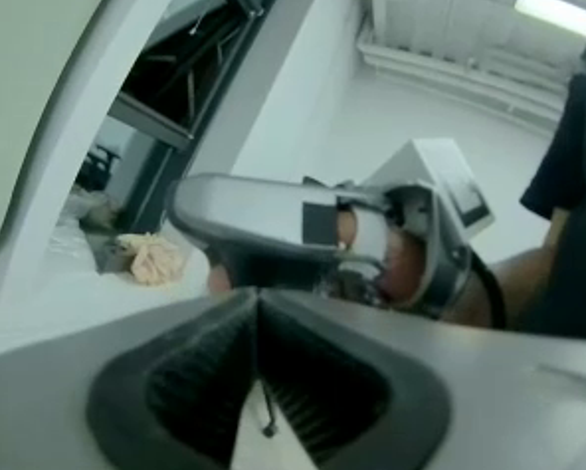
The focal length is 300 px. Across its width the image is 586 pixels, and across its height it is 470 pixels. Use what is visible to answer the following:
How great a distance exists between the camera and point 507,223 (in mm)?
2306

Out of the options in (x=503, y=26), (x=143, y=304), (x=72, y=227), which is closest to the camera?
(x=72, y=227)

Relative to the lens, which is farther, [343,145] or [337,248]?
[343,145]

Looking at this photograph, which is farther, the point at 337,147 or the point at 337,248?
the point at 337,147

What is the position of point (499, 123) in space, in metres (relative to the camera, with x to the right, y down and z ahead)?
(1.820, -0.831, 2.264)

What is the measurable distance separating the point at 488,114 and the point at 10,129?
3.063 m

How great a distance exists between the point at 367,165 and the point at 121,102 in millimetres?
2067

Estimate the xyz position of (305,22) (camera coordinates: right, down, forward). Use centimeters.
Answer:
(9.6, -100.0, 119.9)

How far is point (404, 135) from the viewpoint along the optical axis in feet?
7.991

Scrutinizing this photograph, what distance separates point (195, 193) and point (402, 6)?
2548 mm

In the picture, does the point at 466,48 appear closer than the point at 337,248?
No

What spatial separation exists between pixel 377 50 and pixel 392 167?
8.042 ft

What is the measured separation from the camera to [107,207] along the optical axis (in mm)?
1310

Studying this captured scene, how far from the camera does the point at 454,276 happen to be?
146 millimetres

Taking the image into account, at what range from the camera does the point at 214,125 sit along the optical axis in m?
1.283

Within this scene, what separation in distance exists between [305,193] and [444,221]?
0.076m

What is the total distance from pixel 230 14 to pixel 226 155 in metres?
0.743

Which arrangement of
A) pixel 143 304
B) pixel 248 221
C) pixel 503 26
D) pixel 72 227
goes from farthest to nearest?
pixel 503 26, pixel 143 304, pixel 72 227, pixel 248 221

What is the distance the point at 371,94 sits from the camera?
2.483 meters

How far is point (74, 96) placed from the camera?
1.617ft

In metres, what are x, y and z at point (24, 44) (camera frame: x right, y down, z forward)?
(-0.546, -0.355, 0.371)

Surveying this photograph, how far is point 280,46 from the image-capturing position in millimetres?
1205

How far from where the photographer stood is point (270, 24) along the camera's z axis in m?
1.211
